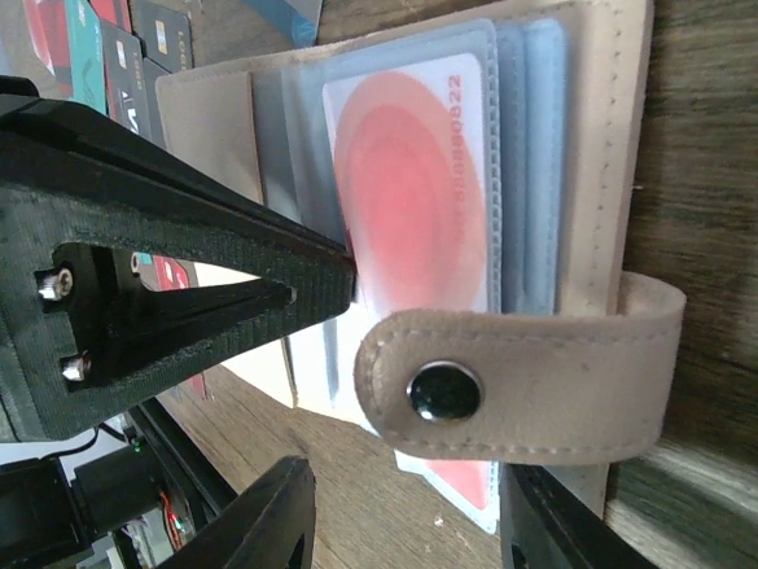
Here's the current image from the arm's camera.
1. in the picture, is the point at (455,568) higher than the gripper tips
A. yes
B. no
B
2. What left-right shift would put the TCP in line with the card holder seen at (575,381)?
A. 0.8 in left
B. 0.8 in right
B
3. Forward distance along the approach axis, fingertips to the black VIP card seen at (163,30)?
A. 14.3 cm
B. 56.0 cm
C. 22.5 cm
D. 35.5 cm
A
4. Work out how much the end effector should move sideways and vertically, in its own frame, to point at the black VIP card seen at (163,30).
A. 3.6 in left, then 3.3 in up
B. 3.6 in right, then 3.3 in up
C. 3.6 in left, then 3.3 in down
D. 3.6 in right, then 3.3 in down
A
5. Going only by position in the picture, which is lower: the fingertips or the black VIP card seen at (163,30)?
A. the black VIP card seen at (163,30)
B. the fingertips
B
